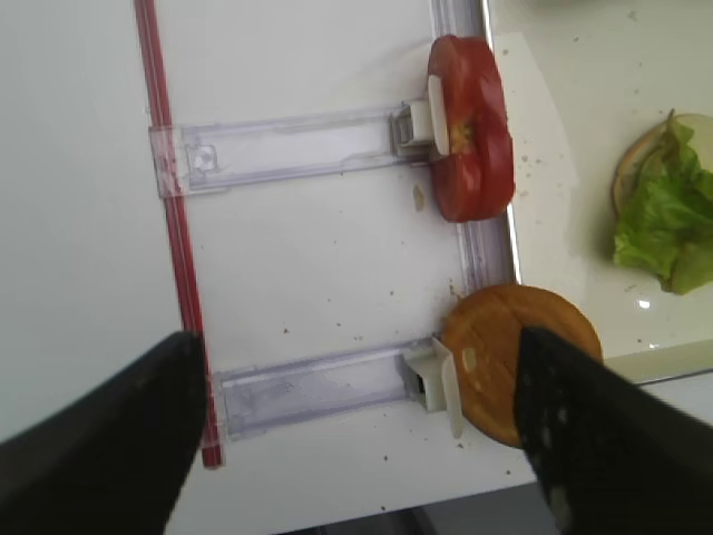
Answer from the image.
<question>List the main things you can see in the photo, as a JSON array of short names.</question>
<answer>["red tomato piece", "round brown bun or patty", "green lettuce", "round pale item under the lettuce", "clear plastic strips", "white end pieces", "red strip", "dark gripper fingers"]</answer>
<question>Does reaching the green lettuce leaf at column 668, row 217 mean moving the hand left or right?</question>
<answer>Right.</answer>
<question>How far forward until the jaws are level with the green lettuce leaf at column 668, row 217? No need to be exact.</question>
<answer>Approx. 17cm.</answer>
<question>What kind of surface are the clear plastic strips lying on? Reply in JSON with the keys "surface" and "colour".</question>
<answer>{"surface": "flat, smooth surface", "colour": "white"}</answer>
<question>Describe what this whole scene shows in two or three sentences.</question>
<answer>A wrist or gripper camera looks down at a white surface where a piece of red tomato and a round brown item like a bun or patty sit beside clear plastic strips with white end pieces. A red strip runs along the left, and on the right green lettuce rests on a round, pale item in a light tray-like area. Dark, blurry gripper fingers show at the lower left and lower right.</answer>
